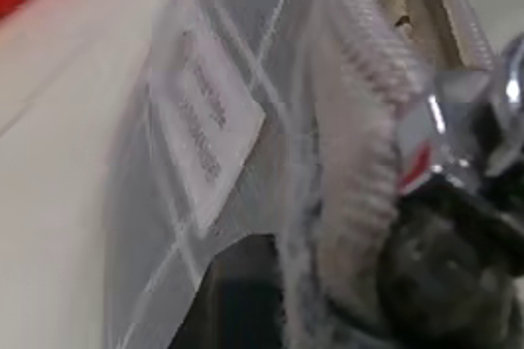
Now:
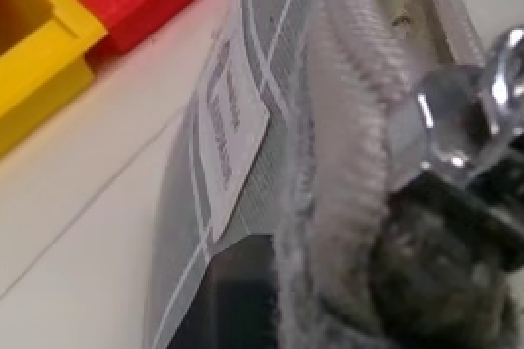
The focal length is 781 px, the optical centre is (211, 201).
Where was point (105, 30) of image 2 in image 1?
out of view
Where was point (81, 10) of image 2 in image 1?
out of view
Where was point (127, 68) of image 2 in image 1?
[2, 33]
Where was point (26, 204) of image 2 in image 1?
out of view
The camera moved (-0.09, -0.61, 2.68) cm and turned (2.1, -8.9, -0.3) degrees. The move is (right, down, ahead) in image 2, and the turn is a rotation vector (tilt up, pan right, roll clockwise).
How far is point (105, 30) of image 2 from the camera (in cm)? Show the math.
Same point in image 1: out of view, so can't triangulate
Estimated depth ≈ 40.6 cm
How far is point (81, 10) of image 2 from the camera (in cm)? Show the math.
Same point in image 1: out of view, so can't triangulate
Estimated depth ≈ 40.6 cm
